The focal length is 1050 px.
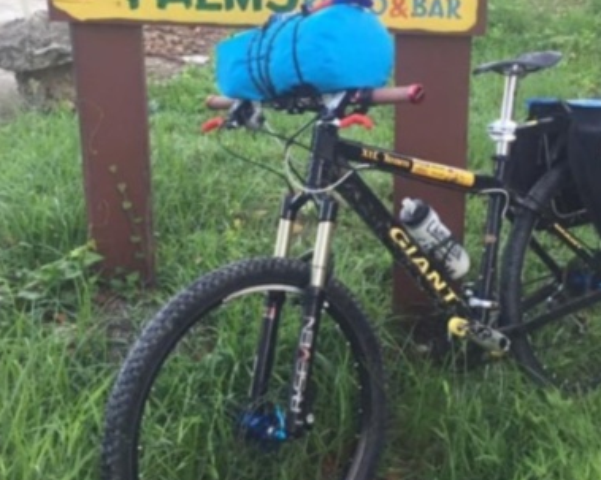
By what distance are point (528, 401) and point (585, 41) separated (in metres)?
4.71

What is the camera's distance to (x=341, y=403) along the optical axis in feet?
9.24

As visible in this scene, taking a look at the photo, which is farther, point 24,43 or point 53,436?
point 24,43

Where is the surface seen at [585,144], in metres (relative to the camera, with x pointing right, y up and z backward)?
(0.84, 0.28, -3.03)

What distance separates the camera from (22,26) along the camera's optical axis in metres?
5.78

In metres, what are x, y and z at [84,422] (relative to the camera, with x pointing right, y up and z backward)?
(-0.55, -0.46, -2.69)

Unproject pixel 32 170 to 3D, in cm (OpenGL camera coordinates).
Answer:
(-105, 28, -417)

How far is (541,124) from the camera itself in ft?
10.4

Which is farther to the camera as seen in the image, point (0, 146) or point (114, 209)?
point (0, 146)

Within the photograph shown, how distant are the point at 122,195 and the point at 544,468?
161 centimetres

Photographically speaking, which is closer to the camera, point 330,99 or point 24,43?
point 330,99

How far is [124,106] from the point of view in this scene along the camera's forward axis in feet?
11.0

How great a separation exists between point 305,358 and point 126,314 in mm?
973

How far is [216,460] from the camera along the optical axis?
2721 mm

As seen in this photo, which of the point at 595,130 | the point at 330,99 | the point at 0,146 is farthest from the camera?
the point at 0,146

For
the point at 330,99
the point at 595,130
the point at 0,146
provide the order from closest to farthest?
the point at 330,99 < the point at 595,130 < the point at 0,146

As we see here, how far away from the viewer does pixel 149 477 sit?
8.74ft

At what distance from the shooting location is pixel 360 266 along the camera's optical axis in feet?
11.7

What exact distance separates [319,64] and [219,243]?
4.41 ft

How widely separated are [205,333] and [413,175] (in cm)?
75

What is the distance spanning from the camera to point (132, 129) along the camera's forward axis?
11.1ft

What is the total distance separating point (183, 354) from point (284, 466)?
421 millimetres

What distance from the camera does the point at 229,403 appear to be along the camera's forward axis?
2.79 meters
